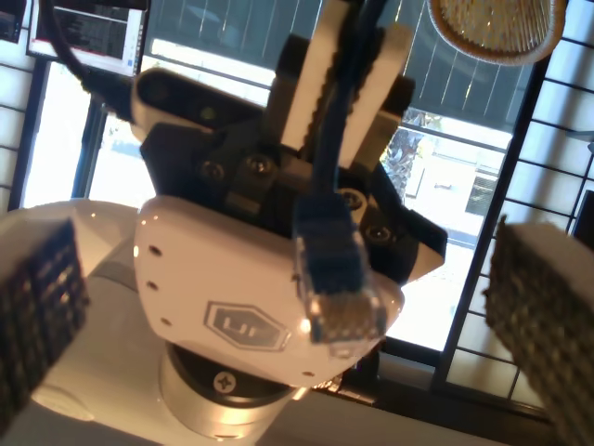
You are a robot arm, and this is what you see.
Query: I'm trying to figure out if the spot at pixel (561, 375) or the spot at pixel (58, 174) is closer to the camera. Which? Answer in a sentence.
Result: It's the spot at pixel (561, 375).
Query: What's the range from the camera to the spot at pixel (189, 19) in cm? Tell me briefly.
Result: Depth: 242 cm.
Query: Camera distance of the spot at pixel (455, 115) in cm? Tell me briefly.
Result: Maybe 242 cm.
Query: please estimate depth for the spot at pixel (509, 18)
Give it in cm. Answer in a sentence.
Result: Its depth is about 211 cm.
